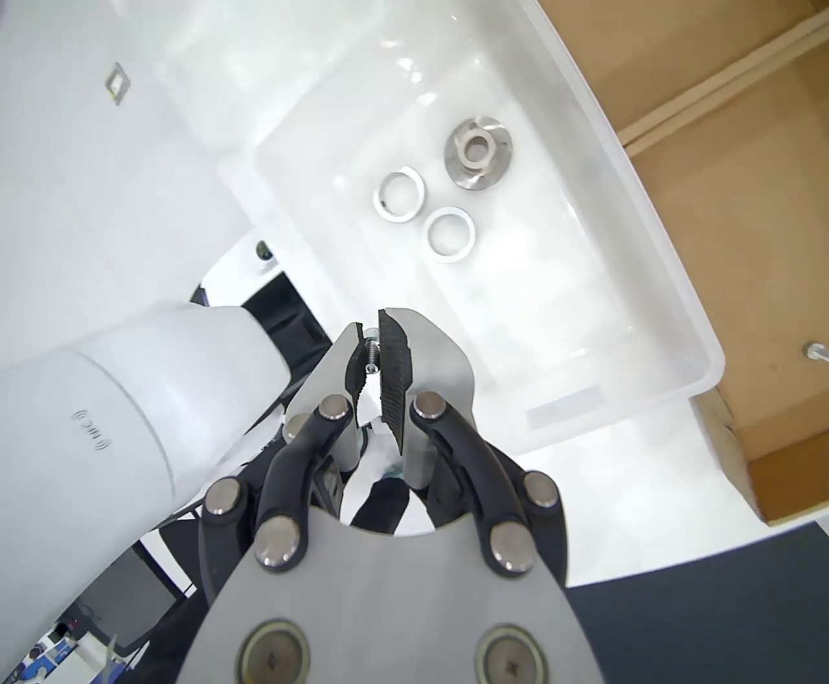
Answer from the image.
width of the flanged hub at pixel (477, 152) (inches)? The real width of the flanged hub at pixel (477, 152) is roughly 2.2 inches.
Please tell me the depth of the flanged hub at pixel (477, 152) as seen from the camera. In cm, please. The depth of the flanged hub at pixel (477, 152) is 24.8 centimetres.
